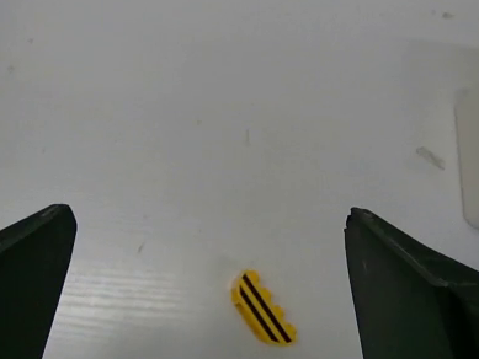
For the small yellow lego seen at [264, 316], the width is 2.3 cm.
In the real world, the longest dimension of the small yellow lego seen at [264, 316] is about 5.7 cm.
